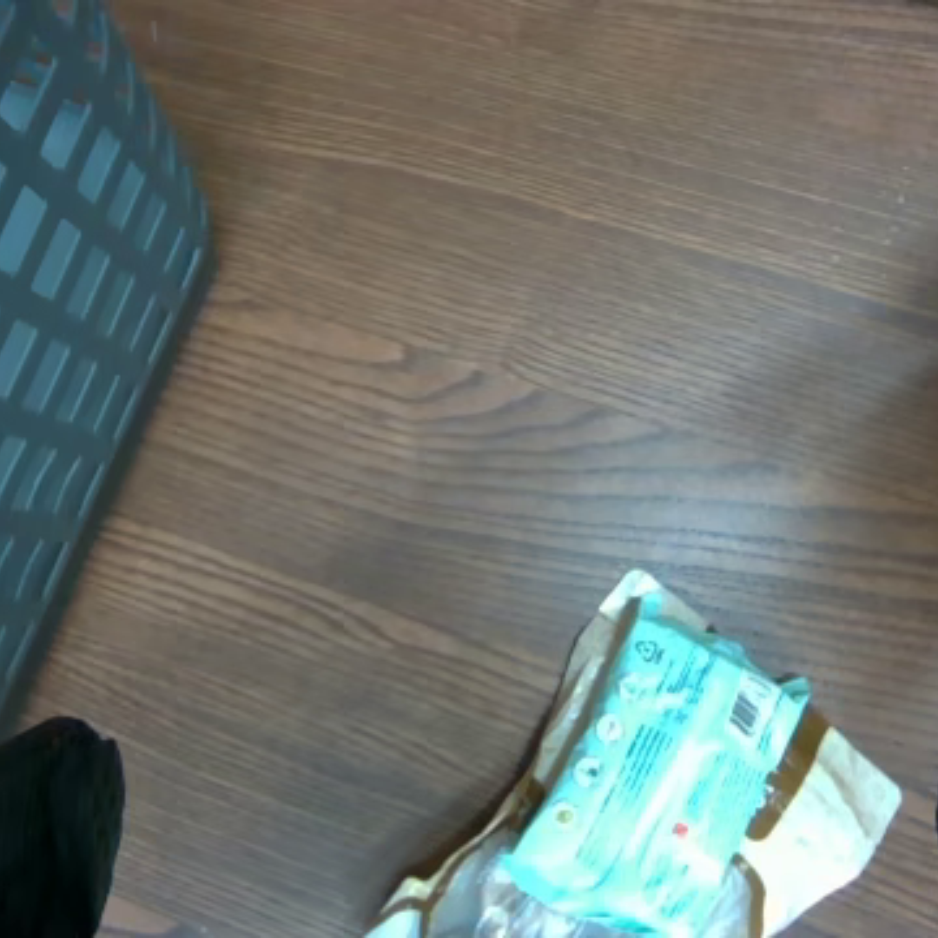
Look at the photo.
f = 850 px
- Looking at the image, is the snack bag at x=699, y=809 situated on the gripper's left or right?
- right
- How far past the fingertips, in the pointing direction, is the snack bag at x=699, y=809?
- approx. 170mm
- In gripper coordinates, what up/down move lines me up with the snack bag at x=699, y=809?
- down 194mm
